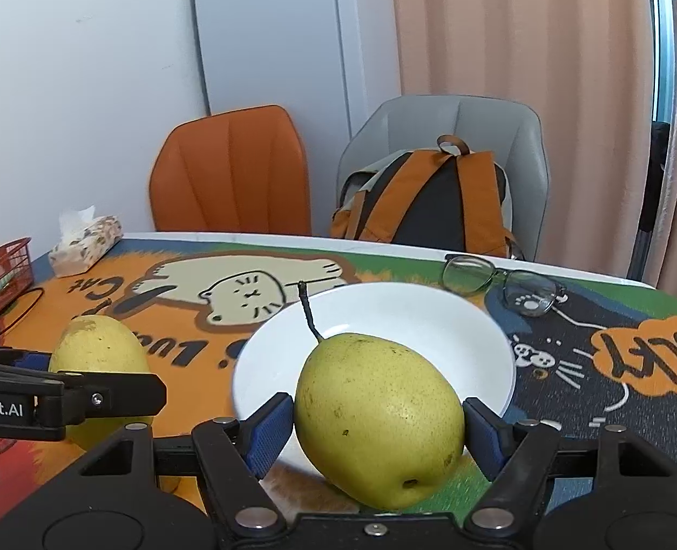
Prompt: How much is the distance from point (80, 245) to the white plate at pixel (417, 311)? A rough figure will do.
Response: 58 centimetres

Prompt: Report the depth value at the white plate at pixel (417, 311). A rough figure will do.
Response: 35 centimetres

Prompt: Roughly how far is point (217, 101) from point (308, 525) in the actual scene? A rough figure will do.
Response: 133 centimetres

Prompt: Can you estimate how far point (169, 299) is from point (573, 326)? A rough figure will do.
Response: 46 centimetres

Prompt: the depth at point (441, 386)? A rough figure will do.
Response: 12 centimetres

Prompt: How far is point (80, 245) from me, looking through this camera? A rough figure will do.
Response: 60 centimetres

